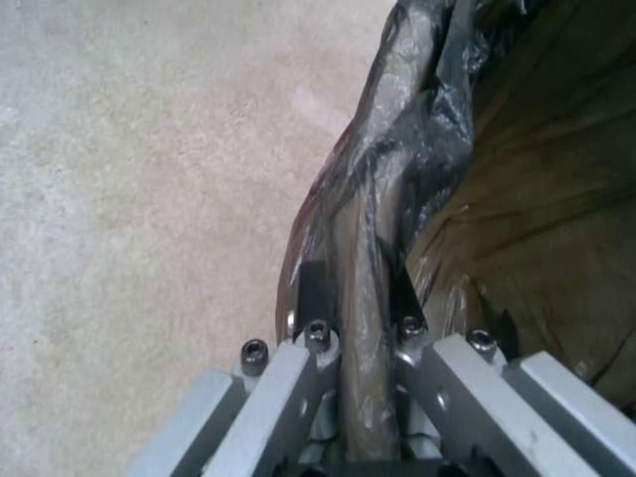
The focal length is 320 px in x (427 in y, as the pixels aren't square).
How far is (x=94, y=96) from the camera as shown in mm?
424

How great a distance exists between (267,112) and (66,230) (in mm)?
297

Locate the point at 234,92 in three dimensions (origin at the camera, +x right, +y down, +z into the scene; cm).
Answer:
(-13.0, -17.7, 50.5)

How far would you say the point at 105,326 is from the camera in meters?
0.329

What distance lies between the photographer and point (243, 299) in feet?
1.280

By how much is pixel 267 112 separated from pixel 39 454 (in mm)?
414

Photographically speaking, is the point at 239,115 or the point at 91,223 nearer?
the point at 91,223

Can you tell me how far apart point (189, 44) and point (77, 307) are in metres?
0.346

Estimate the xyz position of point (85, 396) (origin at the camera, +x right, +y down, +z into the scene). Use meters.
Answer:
(-0.219, 0.109, 0.302)

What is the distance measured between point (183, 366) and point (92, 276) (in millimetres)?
123

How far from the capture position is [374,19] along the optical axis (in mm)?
705

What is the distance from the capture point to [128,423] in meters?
0.304

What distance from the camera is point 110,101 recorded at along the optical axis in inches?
16.87

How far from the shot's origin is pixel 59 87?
0.415 meters

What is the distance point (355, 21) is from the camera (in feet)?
2.235

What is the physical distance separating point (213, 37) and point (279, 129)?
6.61 inches

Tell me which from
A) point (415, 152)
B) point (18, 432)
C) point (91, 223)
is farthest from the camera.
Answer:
point (91, 223)

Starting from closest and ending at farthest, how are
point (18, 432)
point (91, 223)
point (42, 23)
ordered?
1. point (18, 432)
2. point (91, 223)
3. point (42, 23)

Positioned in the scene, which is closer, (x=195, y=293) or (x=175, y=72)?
(x=195, y=293)

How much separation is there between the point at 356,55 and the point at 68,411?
603 millimetres

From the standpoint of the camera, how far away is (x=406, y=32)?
13.5cm

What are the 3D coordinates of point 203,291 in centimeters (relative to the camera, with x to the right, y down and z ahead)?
(-13.2, 4.3, 37.7)

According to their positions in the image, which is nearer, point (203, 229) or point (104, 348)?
point (104, 348)
